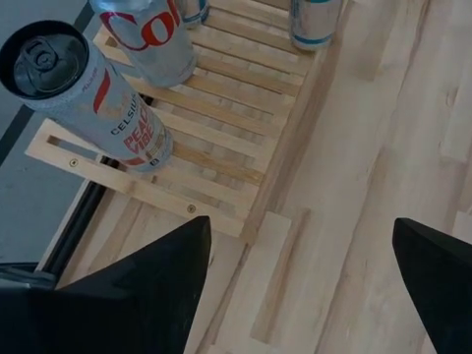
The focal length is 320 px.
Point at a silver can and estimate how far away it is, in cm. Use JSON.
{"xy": [191, 18], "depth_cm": 36.0}
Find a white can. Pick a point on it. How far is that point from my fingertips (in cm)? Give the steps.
Where the fingertips would meet: pixel (310, 236), depth ≈ 11.0 cm
White can: pixel (306, 25), depth ≈ 32.5 cm
Forward = object depth − fingertip depth = 32.5 − 11.0 = 21.5 cm
Right of the fingertips ≈ 1.5 cm
Down from the fingertips ≈ -17.8 cm
Straight-line distance = √(forward² + right² + down²) = √(21.5² + 1.5² + (-17.8)²) = 28.0 cm
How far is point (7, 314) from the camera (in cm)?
3.5
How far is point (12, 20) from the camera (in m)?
1.63
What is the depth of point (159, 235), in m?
0.48
